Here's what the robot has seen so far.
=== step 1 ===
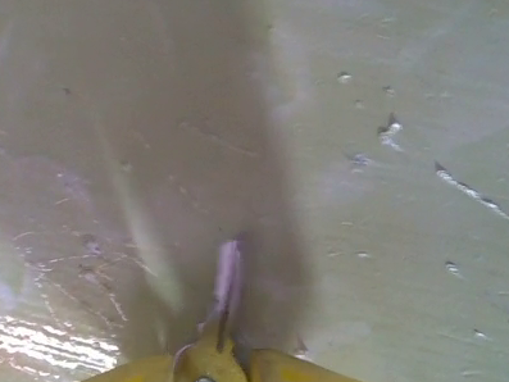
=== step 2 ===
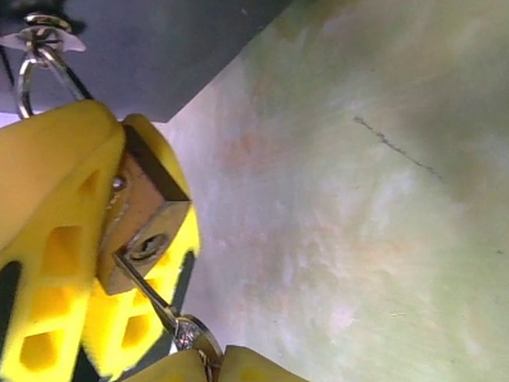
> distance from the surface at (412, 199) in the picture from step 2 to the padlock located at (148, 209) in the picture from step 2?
It's about 6.5 cm.
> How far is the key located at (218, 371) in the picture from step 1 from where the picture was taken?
I'd estimate 9.0 cm.
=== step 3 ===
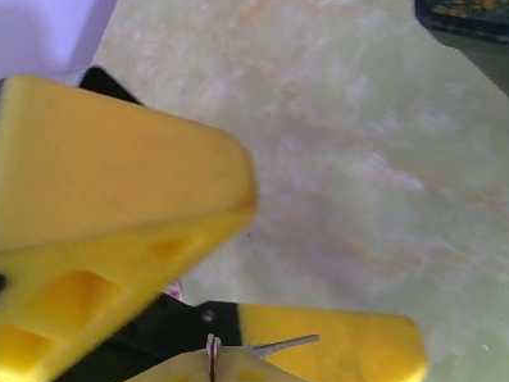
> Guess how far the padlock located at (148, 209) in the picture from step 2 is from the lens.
Depth: 10.0 cm.
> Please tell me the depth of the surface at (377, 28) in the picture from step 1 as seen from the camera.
It's roughly 9.3 cm from the lens.
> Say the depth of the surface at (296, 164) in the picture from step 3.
Around 29.8 cm.
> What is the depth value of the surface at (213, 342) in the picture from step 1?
Roughly 9.3 cm from the viewpoint.
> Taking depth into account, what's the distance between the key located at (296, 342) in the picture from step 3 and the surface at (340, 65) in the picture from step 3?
Straight line: 18.3 cm.
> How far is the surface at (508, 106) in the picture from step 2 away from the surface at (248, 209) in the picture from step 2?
14.3 cm or so.
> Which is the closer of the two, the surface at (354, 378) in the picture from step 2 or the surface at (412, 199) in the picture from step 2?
I'd say the surface at (412, 199) in the picture from step 2.
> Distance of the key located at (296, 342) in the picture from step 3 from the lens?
Depth: 15.7 cm.
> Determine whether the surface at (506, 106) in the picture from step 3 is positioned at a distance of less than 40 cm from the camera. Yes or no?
yes
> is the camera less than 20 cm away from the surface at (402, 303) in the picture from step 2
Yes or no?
yes
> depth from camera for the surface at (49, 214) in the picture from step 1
Maybe 9.7 cm.
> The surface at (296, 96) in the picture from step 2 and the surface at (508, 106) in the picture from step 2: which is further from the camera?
The surface at (296, 96) in the picture from step 2 is further.
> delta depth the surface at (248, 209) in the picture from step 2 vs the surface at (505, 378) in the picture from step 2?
12.5 cm behind.
